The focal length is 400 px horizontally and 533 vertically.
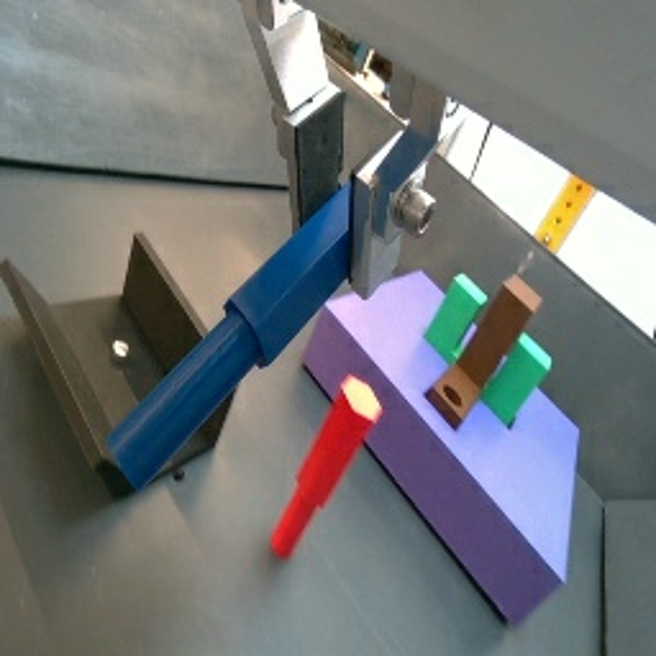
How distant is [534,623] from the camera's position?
31.0 cm

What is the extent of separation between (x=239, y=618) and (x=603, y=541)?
1.406 ft

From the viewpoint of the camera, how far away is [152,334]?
28.3 cm

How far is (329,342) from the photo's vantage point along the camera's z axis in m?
0.348

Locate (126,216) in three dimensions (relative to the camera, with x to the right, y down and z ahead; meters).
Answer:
(-0.186, -0.080, 0.382)

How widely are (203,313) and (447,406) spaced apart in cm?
21.3

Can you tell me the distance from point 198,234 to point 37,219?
0.145 meters

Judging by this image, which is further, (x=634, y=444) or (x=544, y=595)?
(x=634, y=444)

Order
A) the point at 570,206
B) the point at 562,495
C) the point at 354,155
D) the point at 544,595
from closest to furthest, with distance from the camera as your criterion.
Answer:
the point at 544,595, the point at 562,495, the point at 570,206, the point at 354,155

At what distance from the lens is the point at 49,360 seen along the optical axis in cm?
20.4

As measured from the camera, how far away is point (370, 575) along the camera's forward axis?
0.867 ft

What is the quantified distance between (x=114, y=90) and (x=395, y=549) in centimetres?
42.8

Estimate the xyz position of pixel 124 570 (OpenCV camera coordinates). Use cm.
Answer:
(-9.7, 9.0, 19.6)

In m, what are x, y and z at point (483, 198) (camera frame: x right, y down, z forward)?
(0.231, -0.138, 0.566)

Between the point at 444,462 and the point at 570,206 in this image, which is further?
the point at 570,206

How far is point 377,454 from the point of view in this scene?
335 millimetres

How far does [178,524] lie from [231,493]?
0.038 meters

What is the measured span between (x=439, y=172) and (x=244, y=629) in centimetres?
53.1

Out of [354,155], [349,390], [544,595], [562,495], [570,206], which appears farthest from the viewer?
[354,155]

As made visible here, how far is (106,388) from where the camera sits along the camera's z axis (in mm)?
246

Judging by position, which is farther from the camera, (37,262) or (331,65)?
(331,65)

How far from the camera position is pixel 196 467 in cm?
25.2

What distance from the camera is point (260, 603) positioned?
0.218 metres
